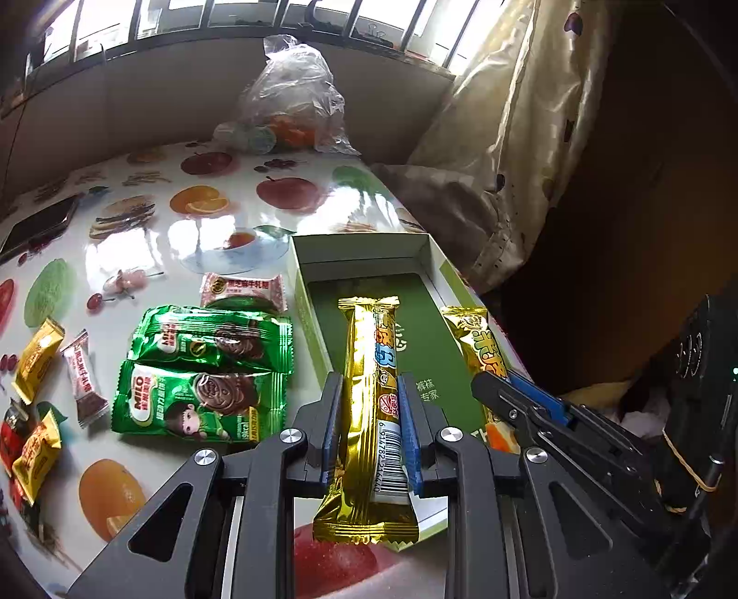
Q1. What's farther from the viewpoint: the spot at (x=411, y=548) or the green box at (x=434, y=350)?
A1. the green box at (x=434, y=350)

Q2. Estimate how far the bench at (x=139, y=231) lies from the gold bar at (x=369, y=364) in the physical scene. Give it in cm. A rough figure will do. Say it as you would aloud.
A2. twenty-nine centimetres

Q3. How far is the spot at (x=437, y=302) from me, looking through this camera? Give it in cm. A rough figure will do. Say it as you would aloud.
A3. twenty-eight centimetres

Q4. How far is the plastic bag at (x=293, y=102) from where the picture was taken? Give it in cm. A rough figure will do. Say it as you would aloud.
A4. thirty-two centimetres

Q5. What depth does the camera see the pink sweet at (x=242, y=288) at? Give it in cm. A rough figure will do. Say it as you would aloud.
A5. twenty-one centimetres

Q6. Need the farther of the gold bar at (x=369, y=364) and the bench at (x=139, y=231) from the camera.
A6. the bench

Q7. Estimate depth: the spot at (x=367, y=436). Give it in cm. A rough figure will do. Say it as you would aloud.
A7. nine centimetres

Q8. From this vantage point, how far off is the spot at (x=500, y=401)? Give it in cm. A rough figure will do. Say it as you would aloud.
A8. fourteen centimetres

